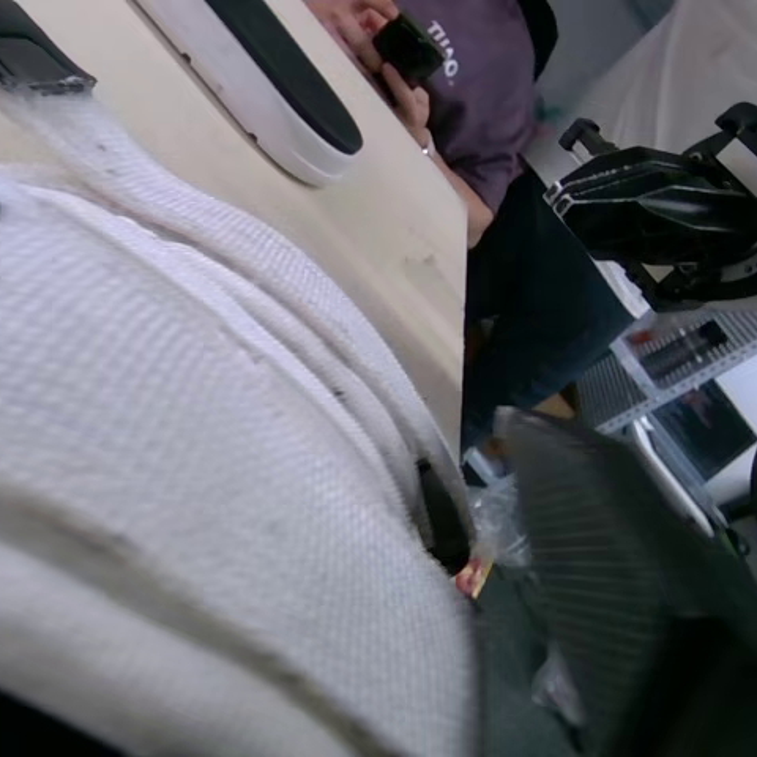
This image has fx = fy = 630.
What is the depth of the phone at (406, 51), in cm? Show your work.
Actual span ≈ 5.5 cm
Endpoints: (393, 65), (427, 32)
Span in the image = √((427 − 393)² + (65 − 32)²) = 47 px
Depth = focal length × actual span / span in the image = 630 × 5.5 / 47 = 73.7 cm
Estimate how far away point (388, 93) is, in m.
0.80
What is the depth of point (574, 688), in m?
0.08
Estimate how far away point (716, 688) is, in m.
0.06
